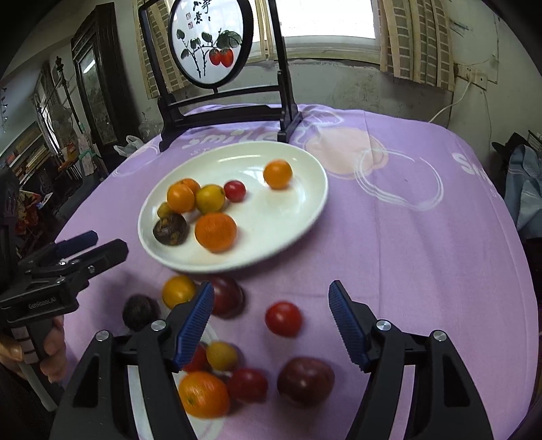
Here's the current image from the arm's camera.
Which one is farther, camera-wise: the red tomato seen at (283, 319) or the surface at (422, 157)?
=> the surface at (422, 157)
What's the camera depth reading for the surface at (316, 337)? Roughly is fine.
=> 0.16 metres
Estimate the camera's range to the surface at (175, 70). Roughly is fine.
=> 0.82 metres
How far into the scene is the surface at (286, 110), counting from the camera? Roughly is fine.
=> 0.37 metres
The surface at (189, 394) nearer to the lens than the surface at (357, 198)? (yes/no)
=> yes
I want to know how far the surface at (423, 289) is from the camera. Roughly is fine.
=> 0.16 metres
